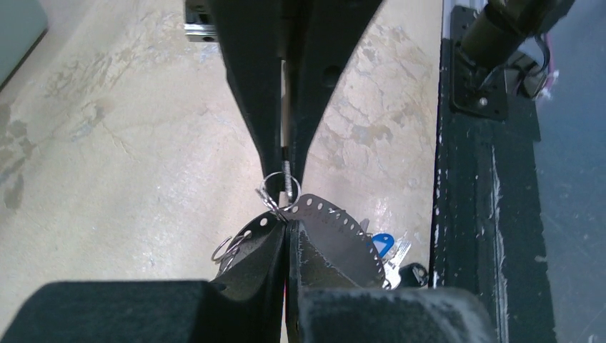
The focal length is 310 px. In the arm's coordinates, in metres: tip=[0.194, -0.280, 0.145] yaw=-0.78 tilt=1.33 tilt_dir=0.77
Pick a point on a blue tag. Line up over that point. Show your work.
Blue tag: at (384, 241)
Going straight down, the gripper lands at: (284, 273)
Error right in the picture ≈ 0.091 m
Error up in the picture ≈ 0.031 m
Picture right, in the arm's axes = (cos(yaw), sin(yaw)) = (cos(-0.78), sin(-0.78)) = (0.711, -0.703)
Picture up, in the arm's axes = (-sin(yaw), cos(yaw)) = (0.703, 0.711)
Move = error right × picture right + error up × picture up = 0.091 × (0.711, -0.703) + 0.031 × (0.703, 0.711) = (0.086, -0.042) m
Target = tip + move = (0.194, -0.280) + (0.086, -0.042) = (0.280, -0.322) m
Distance to move = √(0.086² + (-0.042)²) = 0.096 m
Lined up to begin with (within 0.02 m)? 0.096 ≥ 0.02, so no
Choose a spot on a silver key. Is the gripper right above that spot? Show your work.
Silver key: at (392, 264)
Going straight down, the gripper lands at: (284, 273)
Error right in the picture ≈ 0.099 m
Error up in the picture ≈ 0.011 m
Picture right, in the arm's axes = (cos(yaw), sin(yaw)) = (cos(-0.78), sin(-0.78)) = (0.711, -0.703)
Picture up, in the arm's axes = (-sin(yaw), cos(yaw)) = (0.703, 0.711)
Move = error right × picture right + error up × picture up = 0.099 × (0.711, -0.703) + 0.011 × (0.703, 0.711) = (0.078, -0.062) m
Target = tip + move = (0.194, -0.280) + (0.078, -0.062) = (0.272, -0.342) m
Distance to move = √(0.078² + (-0.062)²) = 0.100 m
Lined up (within 0.02 m)? 0.100 ≥ 0.02, so no
